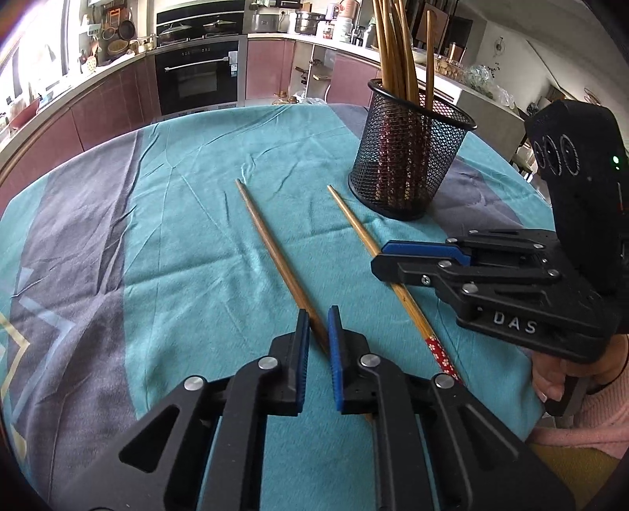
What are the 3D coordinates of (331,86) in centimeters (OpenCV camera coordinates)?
(8.4, -93.7, 111.8)

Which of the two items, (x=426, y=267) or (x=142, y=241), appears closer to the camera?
(x=426, y=267)

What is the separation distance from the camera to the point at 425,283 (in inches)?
4.70

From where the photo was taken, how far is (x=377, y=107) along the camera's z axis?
14.4 centimetres

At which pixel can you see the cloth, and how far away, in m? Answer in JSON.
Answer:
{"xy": [188, 220], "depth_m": 0.159}

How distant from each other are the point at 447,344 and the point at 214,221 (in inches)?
7.05

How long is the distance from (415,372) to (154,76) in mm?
2402

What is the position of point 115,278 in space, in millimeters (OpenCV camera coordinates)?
(-135, 16, 120)

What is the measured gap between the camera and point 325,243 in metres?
0.165

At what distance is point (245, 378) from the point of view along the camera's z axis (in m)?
0.069

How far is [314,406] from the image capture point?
0.335 feet

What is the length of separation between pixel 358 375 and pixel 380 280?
3.23 inches

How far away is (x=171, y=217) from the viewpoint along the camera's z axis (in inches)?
6.20

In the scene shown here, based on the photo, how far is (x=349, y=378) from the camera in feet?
0.247

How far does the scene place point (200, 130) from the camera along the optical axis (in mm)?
233

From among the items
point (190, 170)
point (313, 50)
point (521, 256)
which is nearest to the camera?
point (521, 256)

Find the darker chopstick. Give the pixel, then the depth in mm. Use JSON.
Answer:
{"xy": [271, 252], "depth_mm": 153}

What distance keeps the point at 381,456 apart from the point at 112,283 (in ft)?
0.567

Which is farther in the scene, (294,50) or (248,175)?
(294,50)
